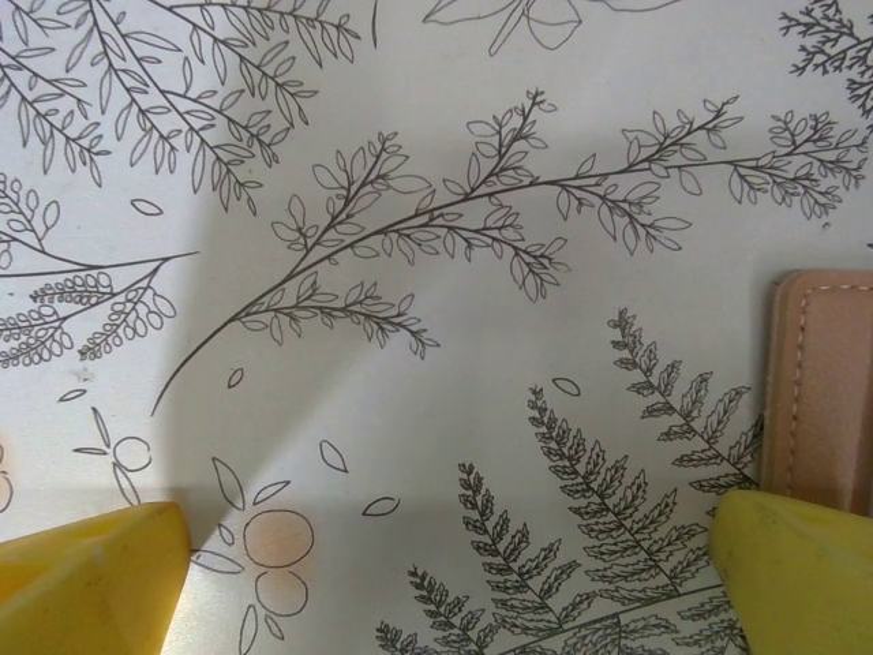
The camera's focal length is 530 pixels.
### How far are the gripper fingertips from the tan card holder @ (x=816, y=457) (millimetres)? Digits only.
63

